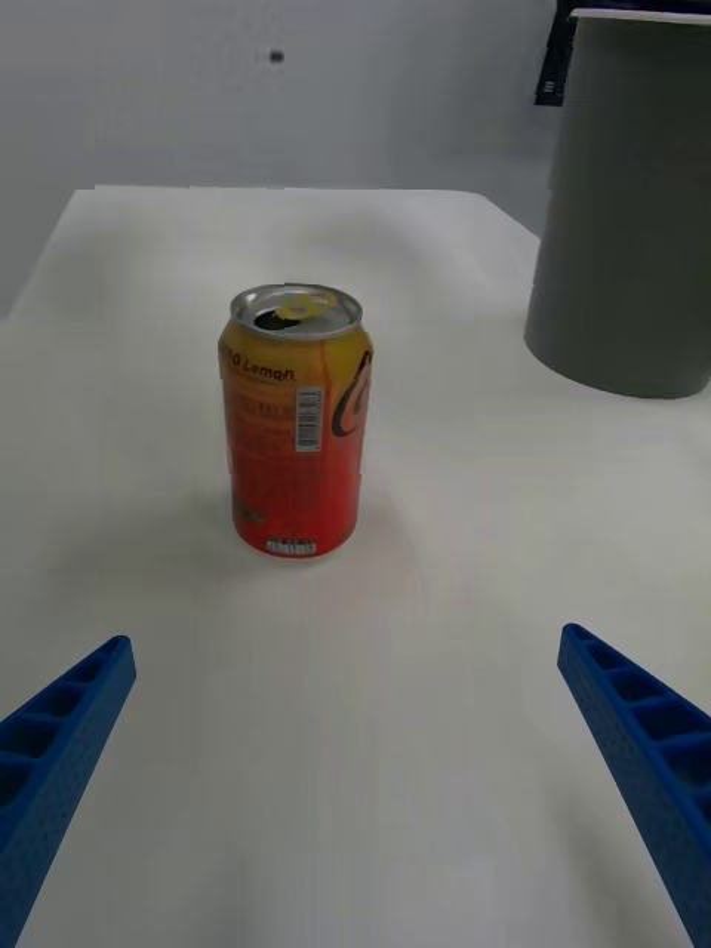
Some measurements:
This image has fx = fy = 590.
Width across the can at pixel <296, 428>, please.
0.061 metres
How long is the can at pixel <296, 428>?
0.128 metres
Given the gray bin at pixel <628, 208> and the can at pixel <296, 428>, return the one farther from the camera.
the gray bin
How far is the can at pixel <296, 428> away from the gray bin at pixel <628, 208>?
0.296 metres
